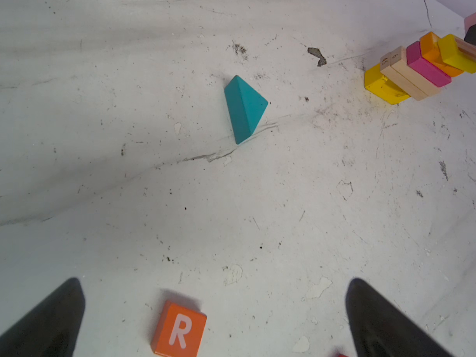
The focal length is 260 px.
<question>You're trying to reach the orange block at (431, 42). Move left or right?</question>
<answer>Right</answer>
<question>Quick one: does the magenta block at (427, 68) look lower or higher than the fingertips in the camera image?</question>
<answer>Higher</answer>
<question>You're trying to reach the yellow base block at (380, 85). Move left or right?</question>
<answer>Right</answer>
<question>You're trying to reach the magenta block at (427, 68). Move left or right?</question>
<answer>Right</answer>
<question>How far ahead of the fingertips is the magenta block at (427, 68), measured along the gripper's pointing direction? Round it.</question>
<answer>About 26 cm</answer>
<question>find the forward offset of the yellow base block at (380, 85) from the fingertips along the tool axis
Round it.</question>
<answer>About 30 cm</answer>
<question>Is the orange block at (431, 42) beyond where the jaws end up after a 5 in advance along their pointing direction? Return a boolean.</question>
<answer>True</answer>
